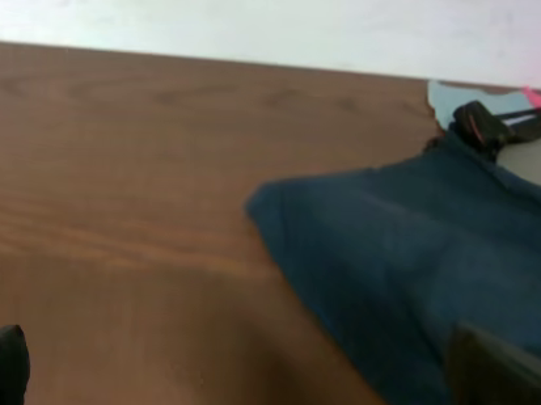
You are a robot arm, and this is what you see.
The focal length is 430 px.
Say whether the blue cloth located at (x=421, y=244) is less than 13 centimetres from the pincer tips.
no
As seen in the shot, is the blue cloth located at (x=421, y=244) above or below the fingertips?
above
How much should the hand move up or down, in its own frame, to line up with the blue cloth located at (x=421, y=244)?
9.0 centimetres down
